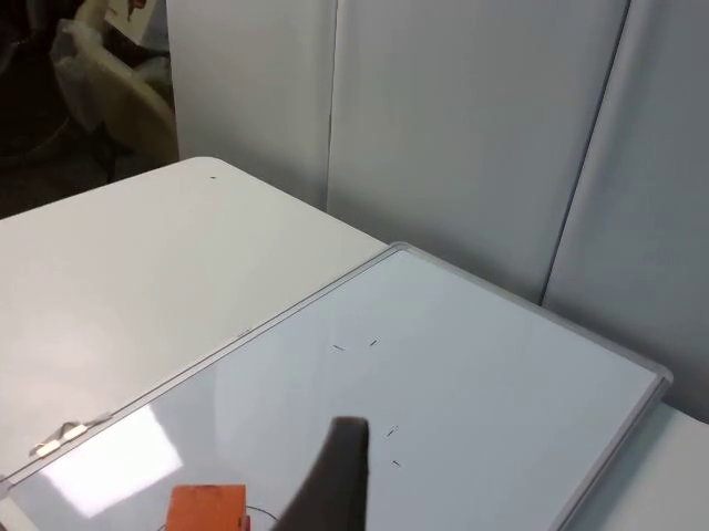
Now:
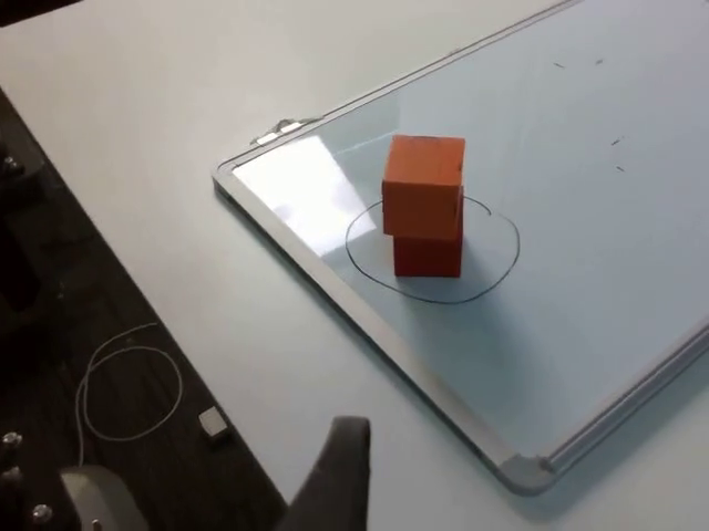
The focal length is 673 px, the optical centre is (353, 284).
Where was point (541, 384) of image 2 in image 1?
out of view
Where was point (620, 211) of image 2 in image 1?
[398, 511]
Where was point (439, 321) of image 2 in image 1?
out of view
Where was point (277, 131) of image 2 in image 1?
[60, 437]
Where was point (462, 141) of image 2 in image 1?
[243, 487]
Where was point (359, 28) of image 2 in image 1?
[153, 307]
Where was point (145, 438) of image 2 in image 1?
out of view
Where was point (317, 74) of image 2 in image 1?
[108, 362]
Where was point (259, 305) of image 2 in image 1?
out of view
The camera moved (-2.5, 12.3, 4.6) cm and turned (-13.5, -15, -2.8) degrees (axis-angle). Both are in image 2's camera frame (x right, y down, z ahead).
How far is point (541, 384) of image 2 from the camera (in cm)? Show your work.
Match in image 1: out of view, so can't triangulate
Depth by eye ≈ 45.0 cm
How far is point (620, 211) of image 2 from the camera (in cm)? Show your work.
Match in image 1: (398, 511)
Lens distortion: small
Without the rotation = (398, 511) rotated by (13.5, 15, 2.8) degrees = (568, 357)
Shift in y = 357 - 211 = 146 px
Pixels from centre = 357 - 284 = 73 px
Depth = (focal length · move down - pixels from centre · move ahead) / shift = (673 · 12.3 - 73 · 4.6) / 146 = (8277.9 - 335.8) / 146 = 7942.1 / 146 = 54.4 cm
